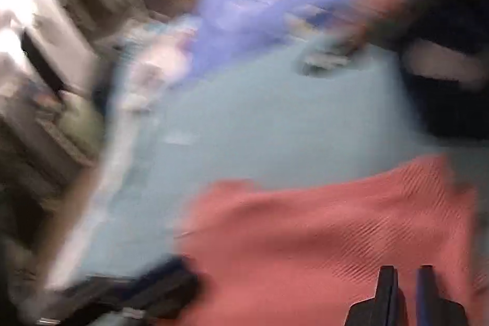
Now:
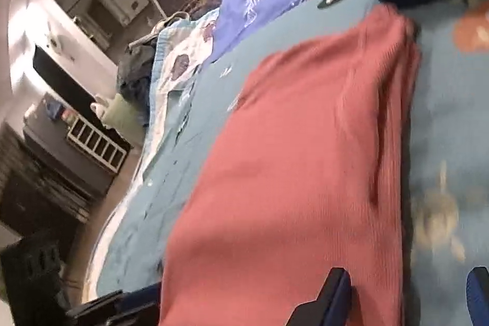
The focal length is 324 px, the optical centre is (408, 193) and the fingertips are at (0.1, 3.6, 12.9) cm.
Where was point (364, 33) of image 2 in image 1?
[401, 210]
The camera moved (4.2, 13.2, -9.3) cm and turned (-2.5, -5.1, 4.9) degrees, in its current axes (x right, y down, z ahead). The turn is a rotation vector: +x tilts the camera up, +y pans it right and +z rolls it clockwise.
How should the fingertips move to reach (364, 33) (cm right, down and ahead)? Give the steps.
In image 1: (401, 210)
Lens distortion: too large to triangulate
Depth ≈ 23.1 cm
Right of the camera ≈ -3.5 cm
Down from the camera ≈ -12.6 cm
From the fingertips = (right, down, depth) - fingertips = (-3.5, -12.6, 23.1) - (0.1, 3.6, 12.9) = (-3.6, -16.2, 10.2) cm
Would the fingertips close on that exact spot? no
